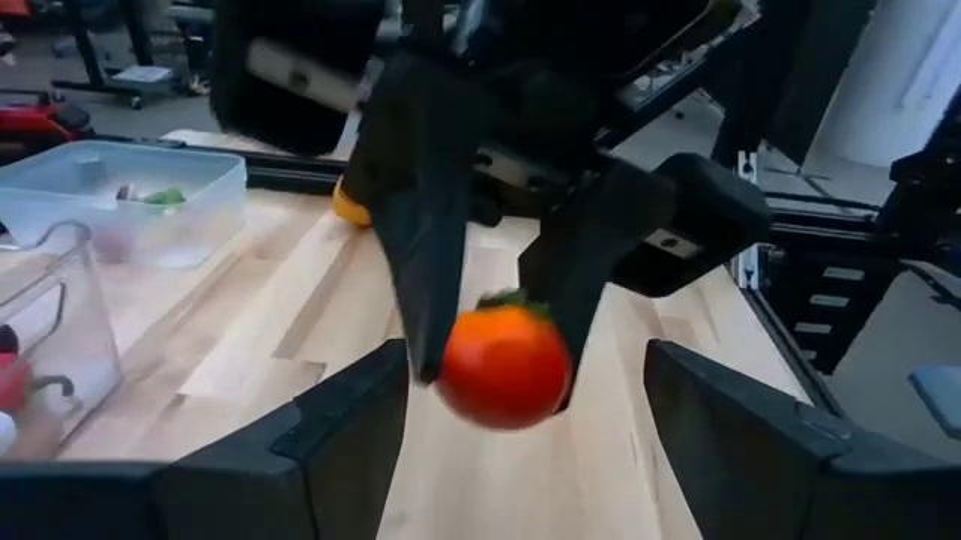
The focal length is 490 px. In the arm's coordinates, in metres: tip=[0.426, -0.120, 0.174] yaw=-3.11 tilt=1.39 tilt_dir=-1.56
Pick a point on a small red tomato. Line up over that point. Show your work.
Small red tomato: at (15, 369)
Going straight down, the gripper lands at: (529, 359)
Offset right in the picture ≈ -0.242 m
Offset up in the picture ≈ 0.105 m (as if seen from straight overhead; perspective puts the point's pixel below the landing spot)
Picture right, in the arm's axes = (cos(yaw), sin(yaw)) = (cos(-3.11), sin(-3.11)) = (-1.000, -0.032)
Picture up, in the arm's axes = (-sin(yaw), cos(yaw)) = (0.032, -1.000)
Move = offset right × picture right + offset up × picture up = -0.242 × (-1.000, -0.032) + 0.105 × (0.032, -1.000) = (0.245, -0.097) m
Target = tip + move = (0.426, -0.120) + (0.245, -0.097) = (0.671, -0.217) m
Distance to move = √(0.245² + (-0.097)²) = 0.264 m
Already lined up (within 0.02 m)? 0.264 ≥ 0.02, so no
